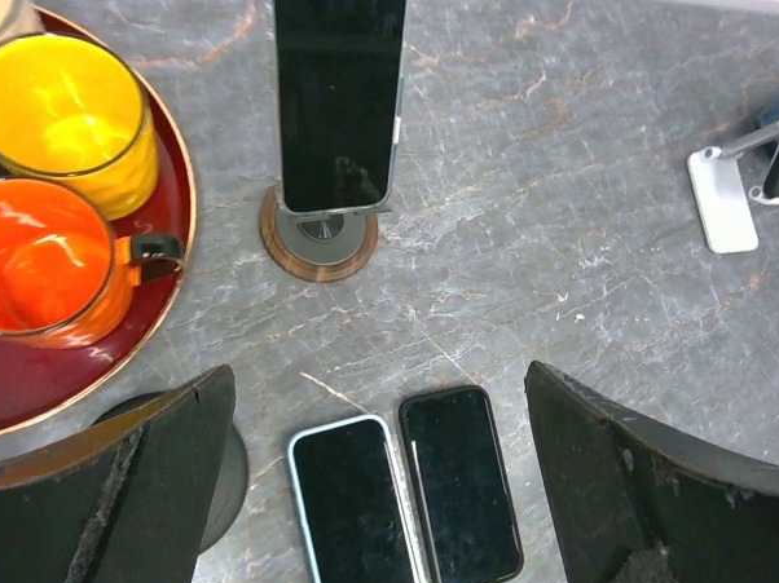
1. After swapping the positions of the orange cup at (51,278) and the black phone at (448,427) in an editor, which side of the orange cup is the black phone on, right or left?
Left
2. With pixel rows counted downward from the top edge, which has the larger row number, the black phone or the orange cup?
The black phone
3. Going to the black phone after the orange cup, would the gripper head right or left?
Right
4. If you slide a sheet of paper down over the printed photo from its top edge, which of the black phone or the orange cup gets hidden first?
The orange cup
